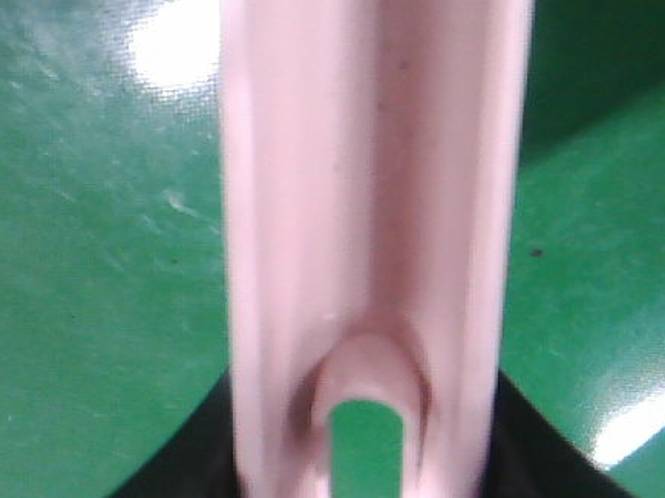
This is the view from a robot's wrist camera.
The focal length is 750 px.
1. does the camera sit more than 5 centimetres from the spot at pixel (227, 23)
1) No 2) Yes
2)
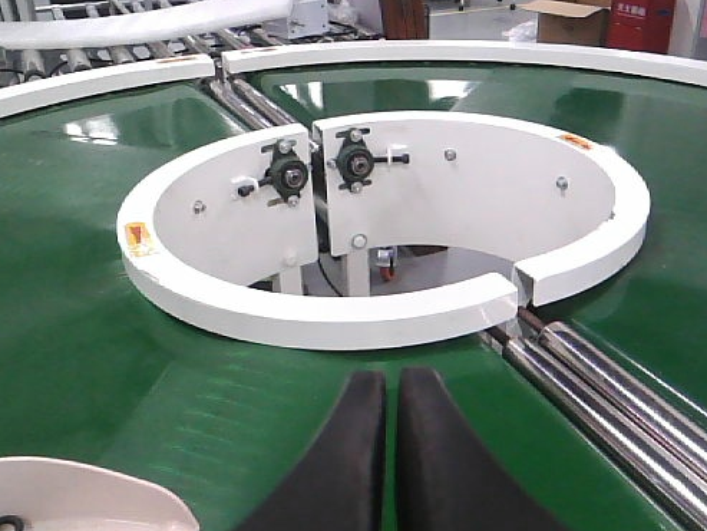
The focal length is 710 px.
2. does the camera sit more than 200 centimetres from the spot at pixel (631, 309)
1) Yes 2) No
2)
